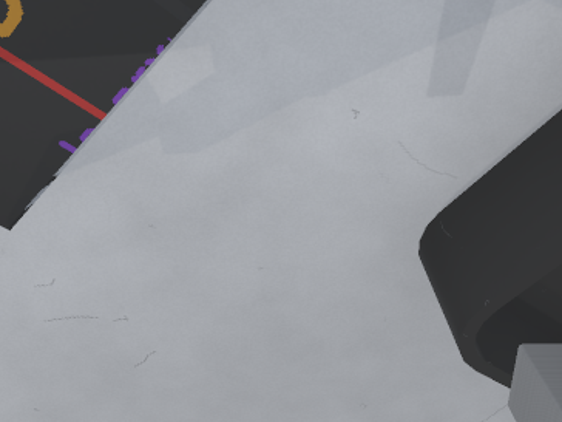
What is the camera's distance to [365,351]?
0.772 ft

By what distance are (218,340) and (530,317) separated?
10.1 centimetres

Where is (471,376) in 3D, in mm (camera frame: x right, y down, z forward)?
(67, 58, 252)

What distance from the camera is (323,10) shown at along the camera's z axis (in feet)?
0.499

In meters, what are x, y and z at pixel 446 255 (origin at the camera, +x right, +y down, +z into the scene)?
(0.045, 0.012, 0.189)

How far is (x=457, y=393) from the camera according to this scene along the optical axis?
0.847 feet

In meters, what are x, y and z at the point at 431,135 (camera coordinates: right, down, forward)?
(0.039, -0.020, 0.179)

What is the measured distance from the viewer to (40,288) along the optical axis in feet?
0.644

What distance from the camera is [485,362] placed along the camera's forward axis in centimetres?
18.7

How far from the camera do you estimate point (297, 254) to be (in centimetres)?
20.1

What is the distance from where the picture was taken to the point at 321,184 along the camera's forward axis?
7.29 inches

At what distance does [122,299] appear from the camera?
0.204 meters

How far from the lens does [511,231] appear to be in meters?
0.175
